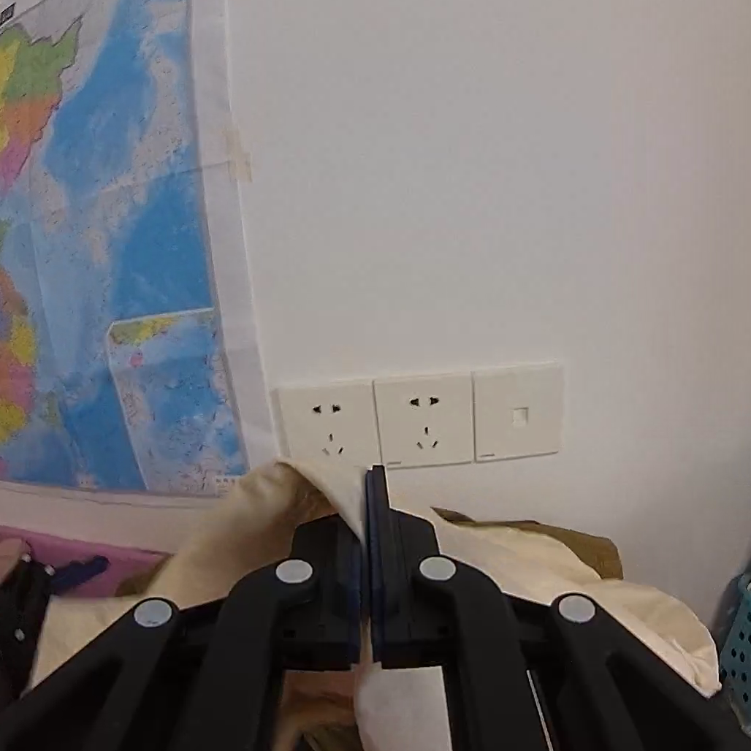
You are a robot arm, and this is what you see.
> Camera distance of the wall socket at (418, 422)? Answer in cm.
38.1
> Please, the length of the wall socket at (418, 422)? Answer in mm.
255
